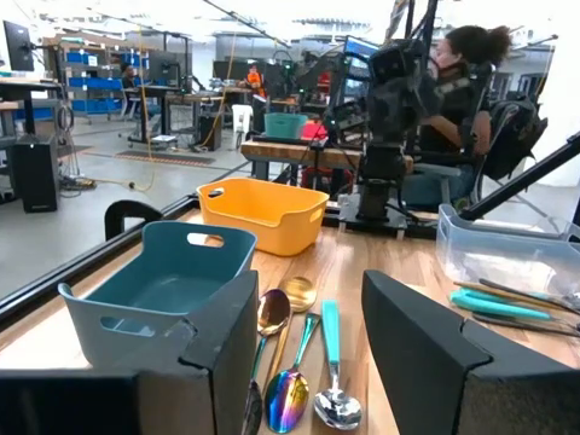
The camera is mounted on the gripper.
Operator: In a sideways sweep starting at the far right edge of the camera view, does the gripper line up with the teal handle seen at column 331, row 332 after or before its current spot?
A) before
B) after
Robot: A
Operator: With y measured downward from the top of the image, whose center has the lower y number, the teal handle seen at column 331, row 332 or the silver spoon seen at column 337, row 406?
A) the teal handle
B) the silver spoon
Robot: A
Operator: With y measured upward from the image's bottom edge, is the y of the teal handle seen at column 331, row 332 less than the y of the silver spoon seen at column 337, row 406?
A) no
B) yes
Robot: A
